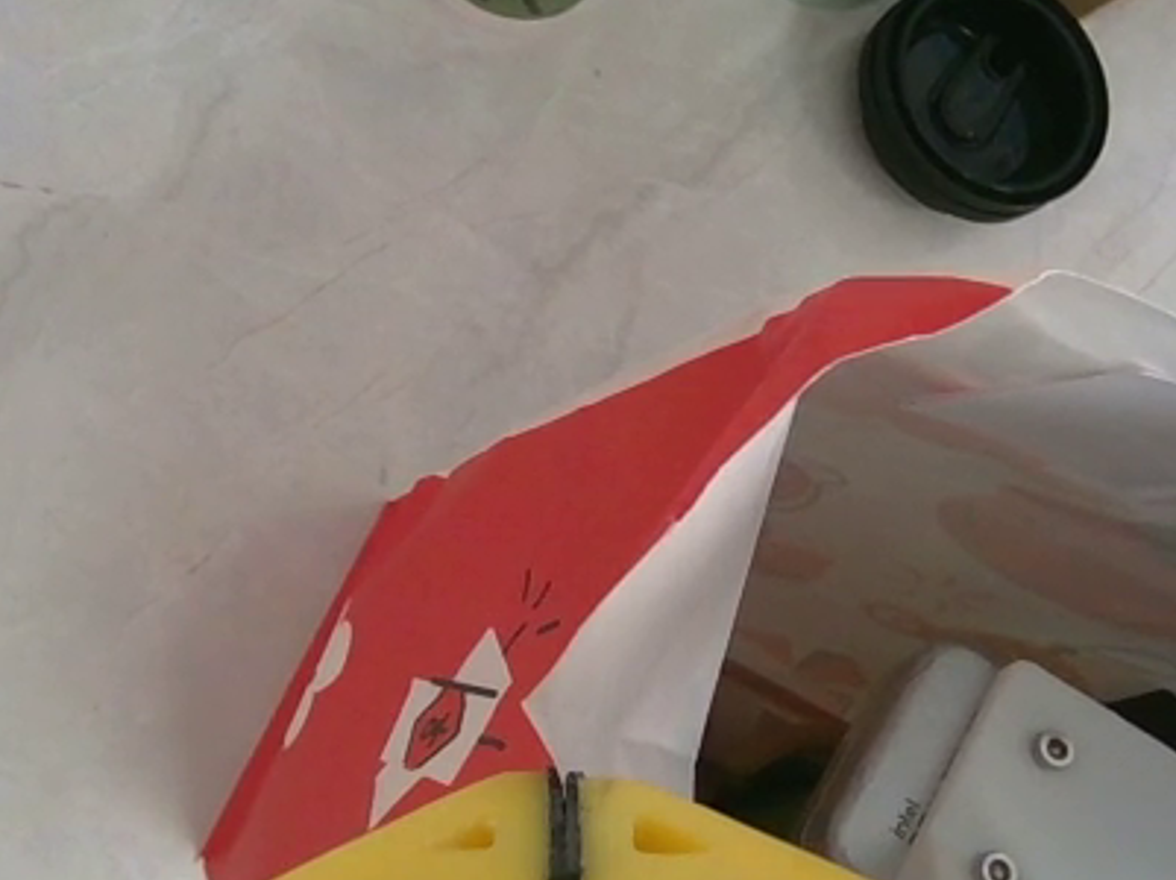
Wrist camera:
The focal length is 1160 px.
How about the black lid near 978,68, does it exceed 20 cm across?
no
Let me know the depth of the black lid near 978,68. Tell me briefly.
Along the camera's viewing axis, the black lid near 978,68 is 418 mm out.
